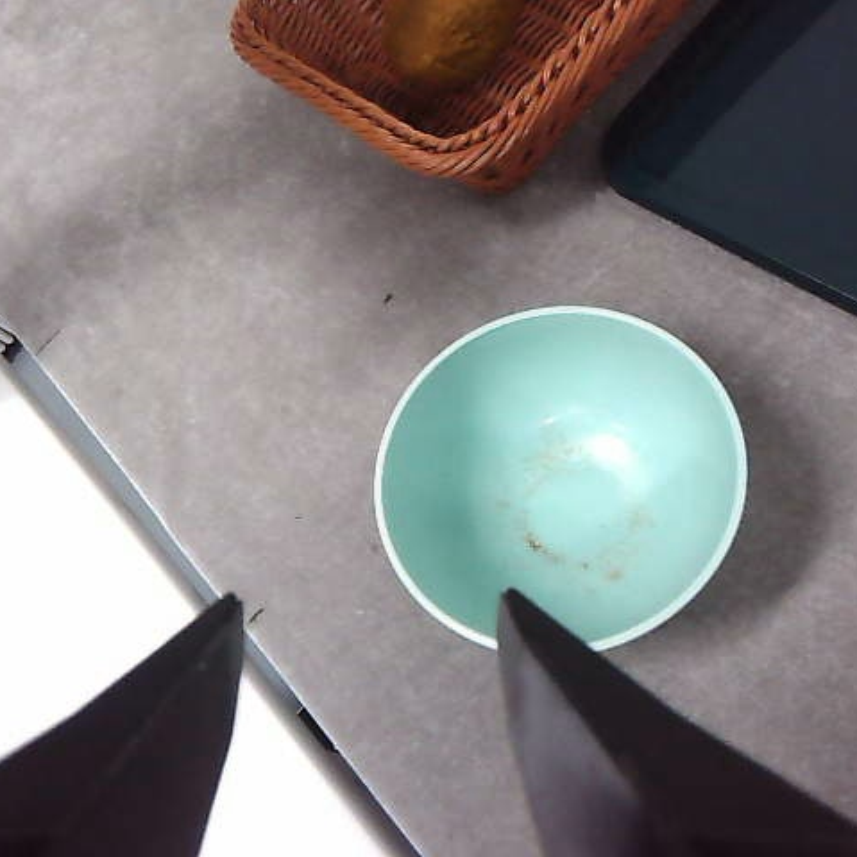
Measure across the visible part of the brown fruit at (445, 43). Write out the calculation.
Real size: about 5.9 cm
Opposite edges: (383, 43), (509, 43)
Apparent size = 509 - 383 = 126 px
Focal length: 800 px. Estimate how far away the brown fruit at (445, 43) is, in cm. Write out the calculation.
Distance = focal length * real size / apparent size = 800 * 5.9 / 126 = 37.5 cm
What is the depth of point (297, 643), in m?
0.34
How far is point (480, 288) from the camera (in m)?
0.37
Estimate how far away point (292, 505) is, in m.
0.36
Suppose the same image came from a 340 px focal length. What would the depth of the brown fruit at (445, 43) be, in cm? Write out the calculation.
Distance = focal length * real size / apparent size = 340 * 5.9 / 126 = 15.9 cm
